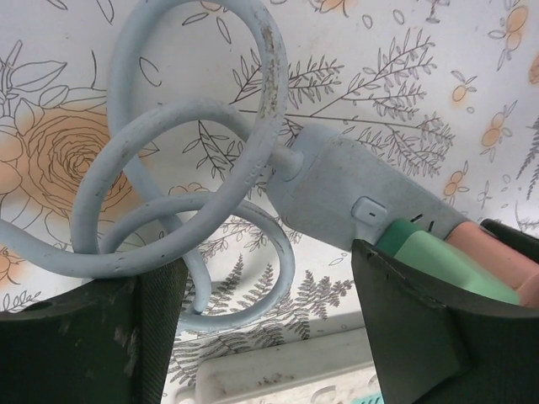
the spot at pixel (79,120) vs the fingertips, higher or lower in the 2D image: higher
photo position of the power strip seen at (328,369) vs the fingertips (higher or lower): lower
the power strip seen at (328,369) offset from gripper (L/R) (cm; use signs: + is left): -3.7
